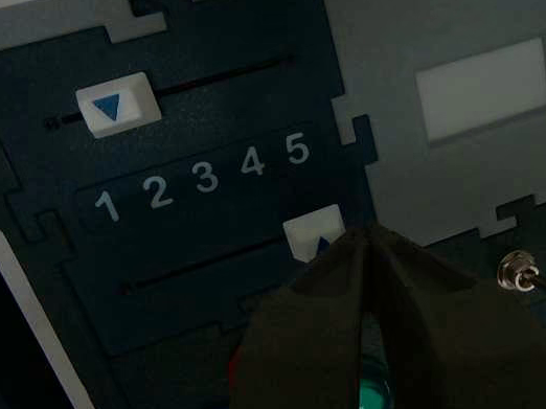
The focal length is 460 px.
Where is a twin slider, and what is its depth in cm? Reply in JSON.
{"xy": [115, 106], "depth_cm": 11.6}
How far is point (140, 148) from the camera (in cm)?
13.4
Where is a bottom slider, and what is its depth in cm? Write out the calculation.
Position in the image: (314, 228)
Opposite edges: (289, 245), (345, 224)
Span in pixels = sqrt((345 - 289)^2 + (245 - 224)^2) = 60 px
Actual span ≈ 1.9 cm
Distance = focal length * actual span / span in pixels = 460 * 1.9 / 60 = 14.6 cm
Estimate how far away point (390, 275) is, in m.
0.11
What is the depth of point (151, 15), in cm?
12.7
